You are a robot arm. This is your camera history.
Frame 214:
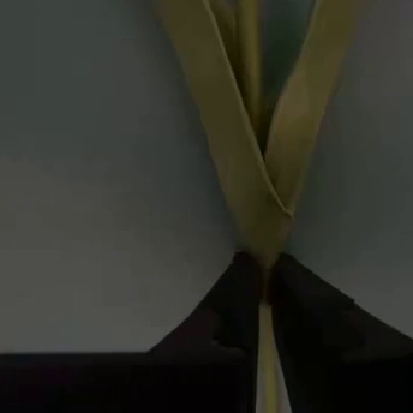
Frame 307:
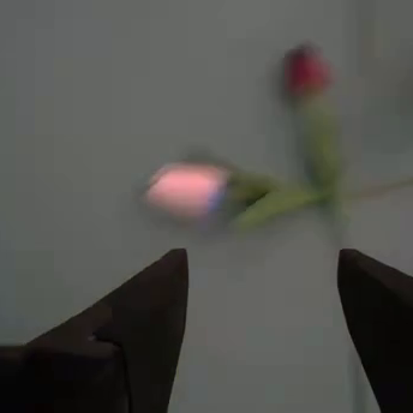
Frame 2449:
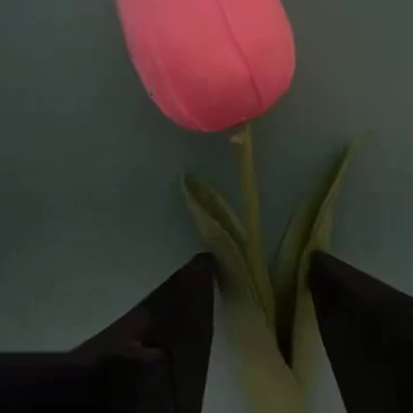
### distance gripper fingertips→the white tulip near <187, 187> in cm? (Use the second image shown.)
16.7 cm

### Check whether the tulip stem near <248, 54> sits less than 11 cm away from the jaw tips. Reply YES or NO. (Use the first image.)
YES

